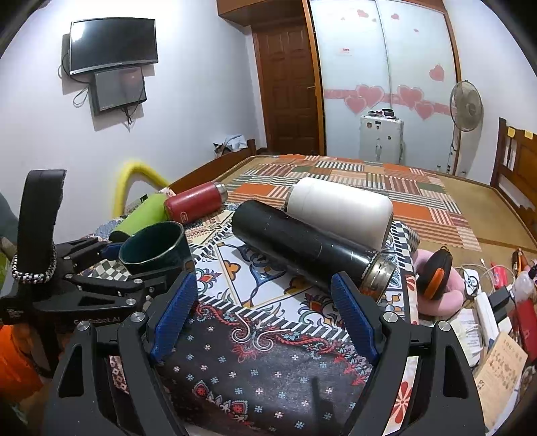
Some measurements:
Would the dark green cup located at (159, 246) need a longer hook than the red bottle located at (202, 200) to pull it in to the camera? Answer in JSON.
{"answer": "no"}
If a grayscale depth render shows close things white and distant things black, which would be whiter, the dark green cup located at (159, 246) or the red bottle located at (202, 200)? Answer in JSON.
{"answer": "the dark green cup"}
